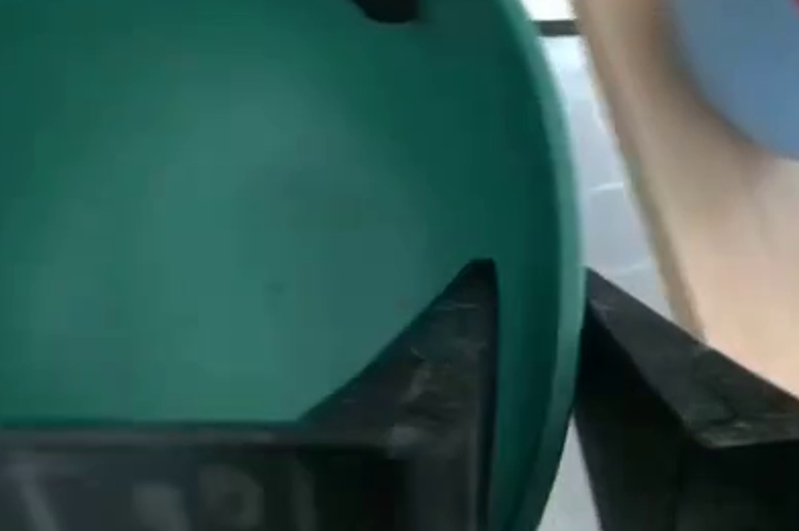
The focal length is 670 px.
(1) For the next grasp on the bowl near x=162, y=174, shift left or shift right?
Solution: left
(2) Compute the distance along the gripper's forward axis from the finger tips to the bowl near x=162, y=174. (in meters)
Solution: approximately 0.059 m
